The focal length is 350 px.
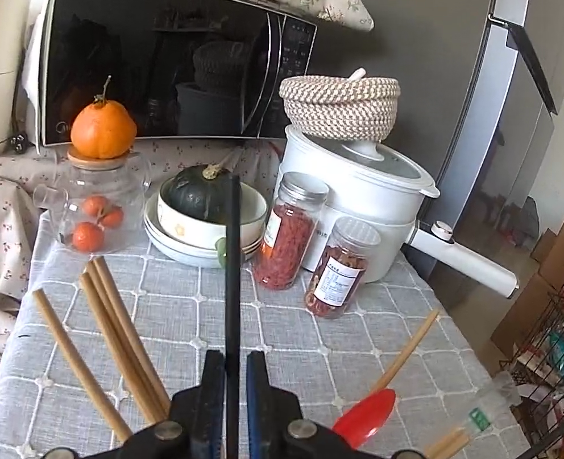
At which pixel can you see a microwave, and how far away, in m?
(173, 58), 0.457 m

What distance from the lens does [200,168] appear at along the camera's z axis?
457 mm

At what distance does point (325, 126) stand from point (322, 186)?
0.088 meters

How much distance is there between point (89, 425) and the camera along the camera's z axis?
0.220 meters

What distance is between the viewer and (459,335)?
47.1cm

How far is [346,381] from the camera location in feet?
1.143

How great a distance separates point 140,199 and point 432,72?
57.9cm

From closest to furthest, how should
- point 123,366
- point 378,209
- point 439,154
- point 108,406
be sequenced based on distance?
point 108,406 < point 123,366 < point 378,209 < point 439,154

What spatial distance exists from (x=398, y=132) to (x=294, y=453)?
2.304 feet

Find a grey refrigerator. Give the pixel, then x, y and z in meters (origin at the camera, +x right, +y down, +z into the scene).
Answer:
(451, 58), at (0.331, -0.332, 0.557)

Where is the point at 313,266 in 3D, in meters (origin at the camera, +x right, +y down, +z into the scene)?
(0.044, 0.051, 0.486)

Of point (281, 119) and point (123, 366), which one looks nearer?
point (123, 366)

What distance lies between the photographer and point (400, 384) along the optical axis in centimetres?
36.4

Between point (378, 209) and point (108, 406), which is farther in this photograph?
point (378, 209)

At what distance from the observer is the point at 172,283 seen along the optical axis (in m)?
0.404

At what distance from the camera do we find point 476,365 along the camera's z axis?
0.421 meters

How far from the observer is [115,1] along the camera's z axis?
0.351m

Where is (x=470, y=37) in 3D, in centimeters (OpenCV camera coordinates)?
(36.2, -36.6, 51.6)

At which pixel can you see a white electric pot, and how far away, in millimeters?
(360,195), 425 millimeters

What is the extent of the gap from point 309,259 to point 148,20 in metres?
0.406
